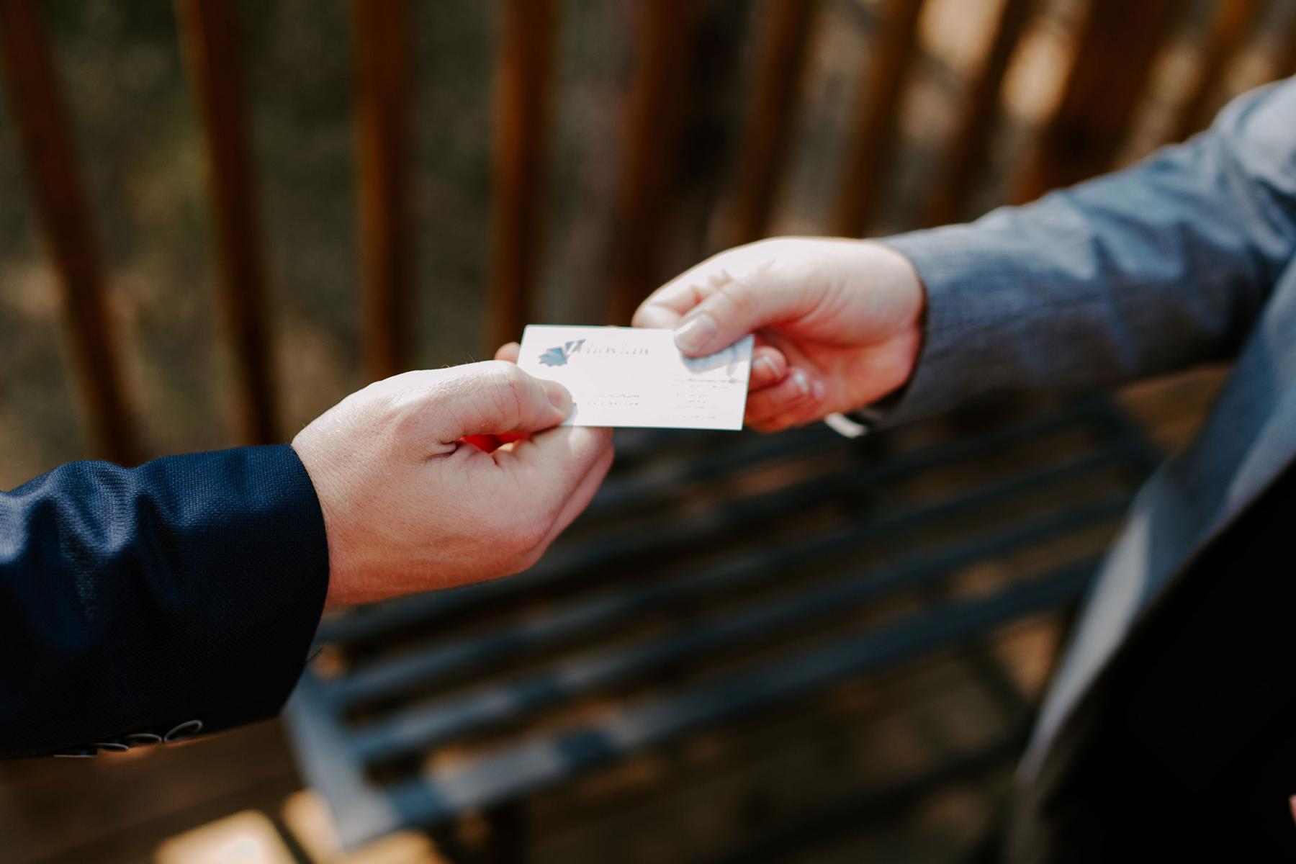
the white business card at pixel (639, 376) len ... 9.0 centimetres
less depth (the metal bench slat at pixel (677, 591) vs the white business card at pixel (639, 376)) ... the white business card
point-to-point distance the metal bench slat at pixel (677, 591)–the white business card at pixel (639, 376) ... 28.4 centimetres
